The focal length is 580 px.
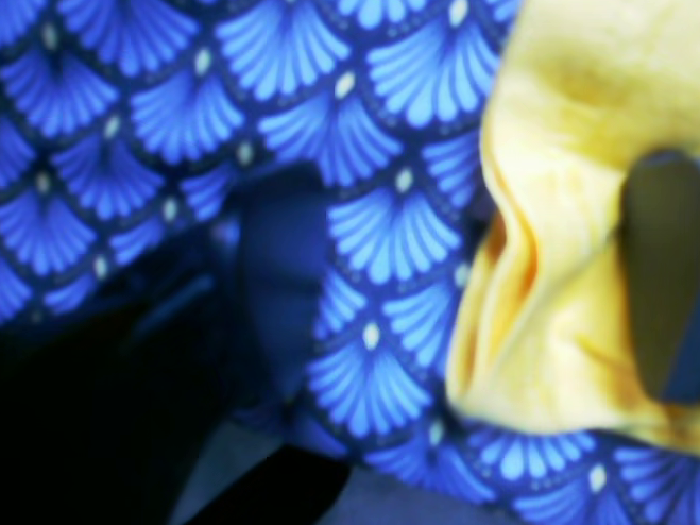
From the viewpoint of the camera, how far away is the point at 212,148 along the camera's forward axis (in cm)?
14.2

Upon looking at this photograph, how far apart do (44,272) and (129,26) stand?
0.233 ft

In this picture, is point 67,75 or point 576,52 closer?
point 576,52

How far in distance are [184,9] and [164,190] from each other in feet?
0.139

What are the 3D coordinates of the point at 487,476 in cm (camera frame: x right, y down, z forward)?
(3.1, 4.9, 13.1)

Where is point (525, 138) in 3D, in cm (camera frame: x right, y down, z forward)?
(3.4, -2.4, 10.9)

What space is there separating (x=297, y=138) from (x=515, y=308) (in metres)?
0.061

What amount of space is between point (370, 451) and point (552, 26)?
0.339 feet

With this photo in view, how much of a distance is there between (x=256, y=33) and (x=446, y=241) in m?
0.061

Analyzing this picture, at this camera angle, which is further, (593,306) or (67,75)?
(67,75)

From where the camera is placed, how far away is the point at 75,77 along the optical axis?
15.5cm

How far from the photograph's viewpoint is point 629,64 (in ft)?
0.318

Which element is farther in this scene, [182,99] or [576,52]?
[182,99]

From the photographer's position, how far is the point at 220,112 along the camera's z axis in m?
0.139

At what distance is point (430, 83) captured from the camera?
116mm

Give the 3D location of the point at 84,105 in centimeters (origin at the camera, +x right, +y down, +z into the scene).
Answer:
(-6.2, -3.8, 15.6)

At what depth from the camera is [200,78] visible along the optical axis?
5.49 inches

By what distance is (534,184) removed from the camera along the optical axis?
0.349 feet

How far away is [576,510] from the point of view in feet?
0.407

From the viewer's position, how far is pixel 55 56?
0.509ft
